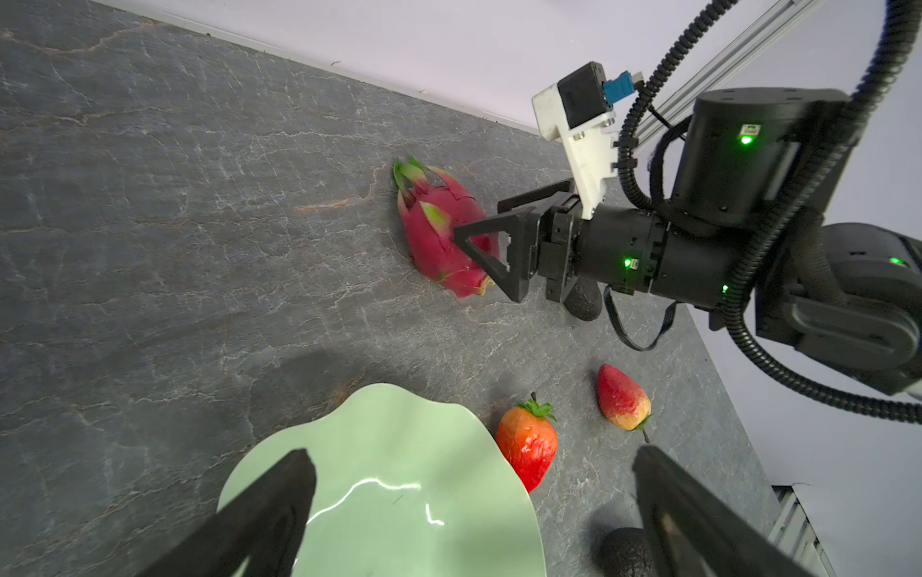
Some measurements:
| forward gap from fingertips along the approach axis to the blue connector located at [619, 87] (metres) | 0.160 |
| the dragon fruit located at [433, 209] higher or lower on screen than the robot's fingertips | higher |
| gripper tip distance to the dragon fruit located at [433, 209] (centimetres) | 24.3 |
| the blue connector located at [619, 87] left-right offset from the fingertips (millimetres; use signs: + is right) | 94 |
